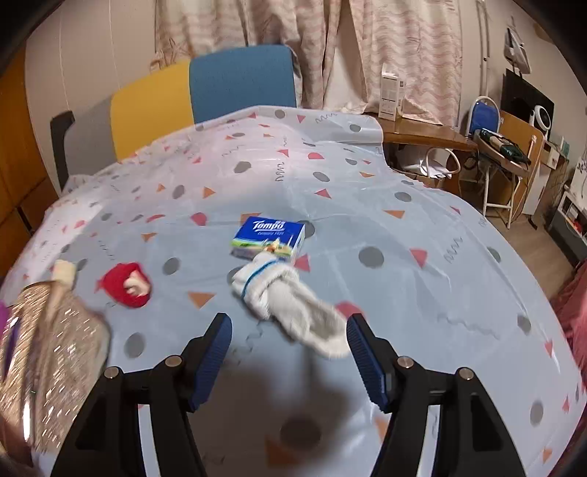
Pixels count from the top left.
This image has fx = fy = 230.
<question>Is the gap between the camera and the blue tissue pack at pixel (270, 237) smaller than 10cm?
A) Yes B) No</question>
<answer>B)</answer>
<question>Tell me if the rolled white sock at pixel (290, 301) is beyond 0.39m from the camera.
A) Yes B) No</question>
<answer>B)</answer>
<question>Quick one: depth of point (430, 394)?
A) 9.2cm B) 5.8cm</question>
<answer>B)</answer>
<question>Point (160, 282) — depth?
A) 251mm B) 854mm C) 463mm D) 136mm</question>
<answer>A)</answer>
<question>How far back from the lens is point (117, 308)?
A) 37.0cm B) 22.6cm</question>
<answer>B)</answer>
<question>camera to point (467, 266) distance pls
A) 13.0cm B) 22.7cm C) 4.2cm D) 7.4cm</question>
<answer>B)</answer>
